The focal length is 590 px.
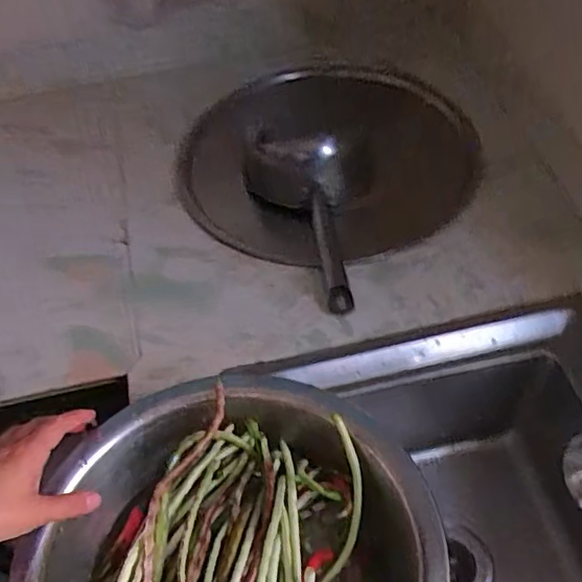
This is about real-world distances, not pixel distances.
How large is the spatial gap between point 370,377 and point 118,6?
0.65 m

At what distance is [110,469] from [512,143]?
62.1 cm

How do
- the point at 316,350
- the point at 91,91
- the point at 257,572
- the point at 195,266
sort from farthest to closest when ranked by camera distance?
the point at 91,91 → the point at 195,266 → the point at 316,350 → the point at 257,572

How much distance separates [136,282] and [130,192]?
150 millimetres

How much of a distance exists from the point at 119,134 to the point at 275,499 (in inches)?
23.63

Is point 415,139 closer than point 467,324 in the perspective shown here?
No

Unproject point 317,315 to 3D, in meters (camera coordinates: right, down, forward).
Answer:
(0.030, 0.032, 0.688)

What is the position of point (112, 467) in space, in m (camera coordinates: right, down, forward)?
(-0.155, 0.155, 0.496)

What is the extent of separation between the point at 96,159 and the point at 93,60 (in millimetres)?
192

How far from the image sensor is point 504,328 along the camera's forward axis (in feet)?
2.19

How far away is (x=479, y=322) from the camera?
2.197 ft

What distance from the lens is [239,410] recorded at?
548mm

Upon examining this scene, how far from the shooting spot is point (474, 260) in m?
0.72

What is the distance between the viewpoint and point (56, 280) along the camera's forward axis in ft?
2.45

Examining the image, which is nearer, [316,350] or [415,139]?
[316,350]

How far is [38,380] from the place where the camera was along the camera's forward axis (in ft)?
2.14

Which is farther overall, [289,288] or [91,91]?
[91,91]

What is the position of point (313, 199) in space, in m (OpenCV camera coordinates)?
(0.030, -0.108, 0.783)

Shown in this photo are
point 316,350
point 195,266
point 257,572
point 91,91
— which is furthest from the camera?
point 91,91

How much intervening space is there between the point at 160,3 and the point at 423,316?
599 mm

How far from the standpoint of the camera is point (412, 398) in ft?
2.14

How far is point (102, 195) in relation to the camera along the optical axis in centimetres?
83.2

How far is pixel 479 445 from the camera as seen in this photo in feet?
2.42
